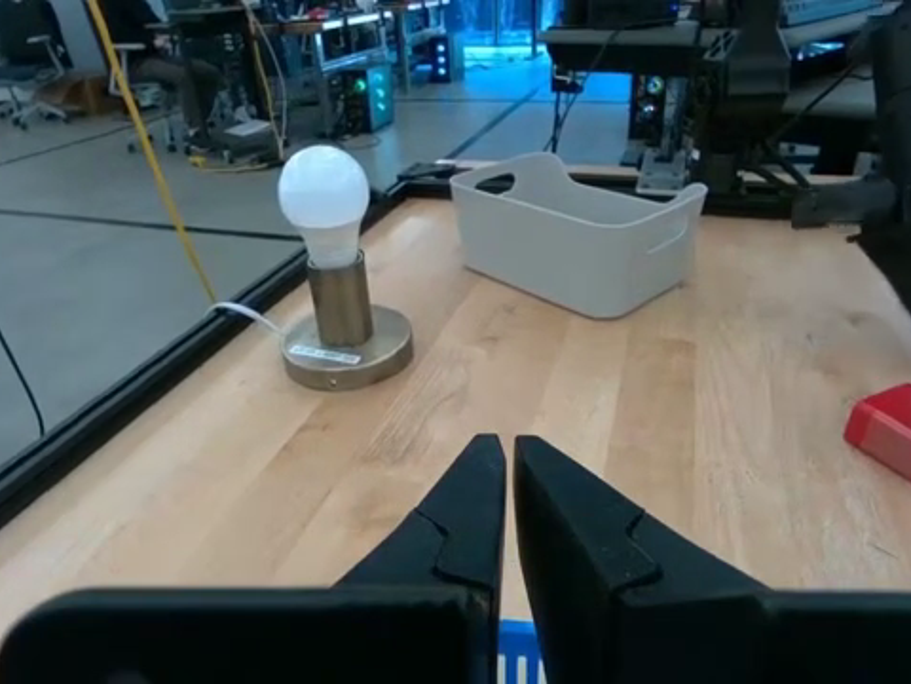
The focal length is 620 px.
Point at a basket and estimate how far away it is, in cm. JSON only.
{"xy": [587, 246], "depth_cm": 47.0}
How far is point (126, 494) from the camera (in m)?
0.357
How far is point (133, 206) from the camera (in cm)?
348.5
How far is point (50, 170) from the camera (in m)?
4.296
